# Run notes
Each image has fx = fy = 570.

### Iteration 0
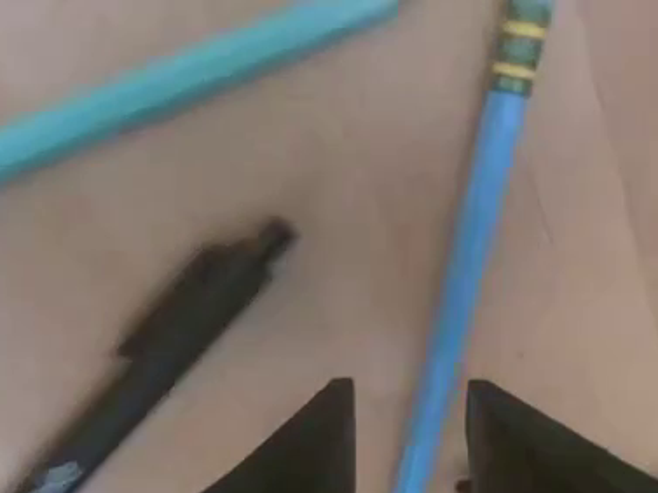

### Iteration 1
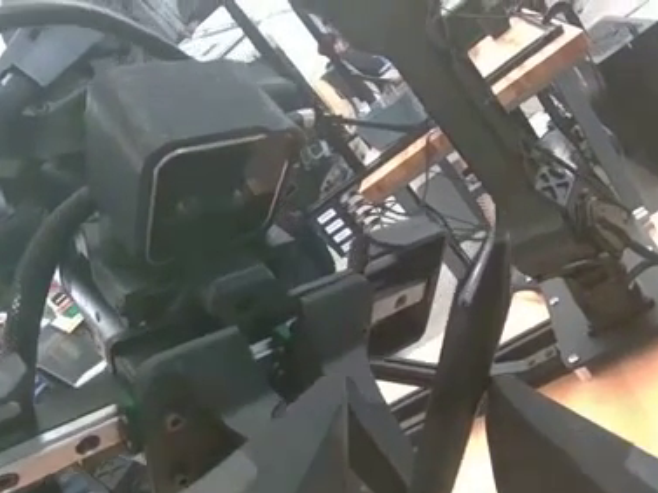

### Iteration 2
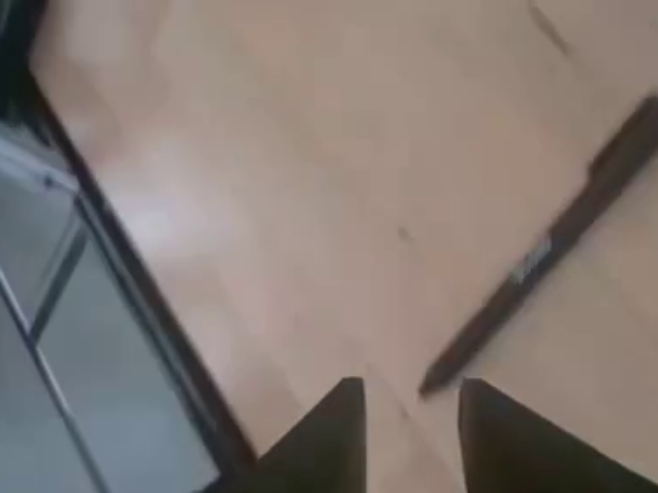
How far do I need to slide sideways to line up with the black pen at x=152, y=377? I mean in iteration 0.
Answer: Left by 54 mm.
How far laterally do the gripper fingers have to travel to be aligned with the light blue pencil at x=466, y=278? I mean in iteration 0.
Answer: Right by 11 mm.
